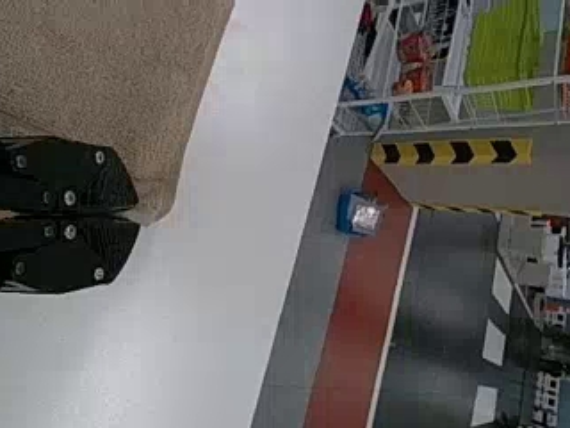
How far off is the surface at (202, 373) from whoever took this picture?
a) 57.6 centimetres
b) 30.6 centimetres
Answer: b)
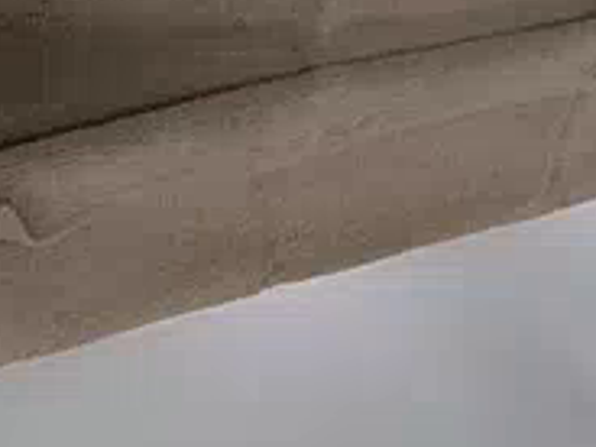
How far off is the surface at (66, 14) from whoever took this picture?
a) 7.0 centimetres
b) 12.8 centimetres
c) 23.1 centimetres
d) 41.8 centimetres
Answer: c)
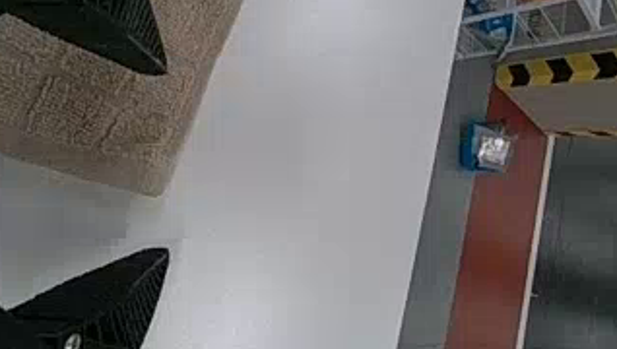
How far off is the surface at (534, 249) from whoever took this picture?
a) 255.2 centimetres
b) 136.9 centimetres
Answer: a)
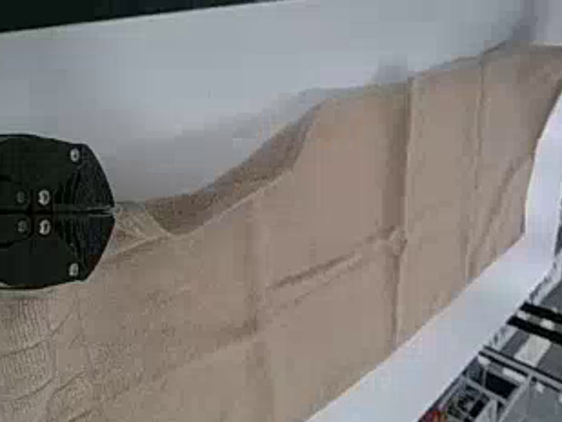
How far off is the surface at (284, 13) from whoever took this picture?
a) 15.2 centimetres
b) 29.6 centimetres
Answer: b)
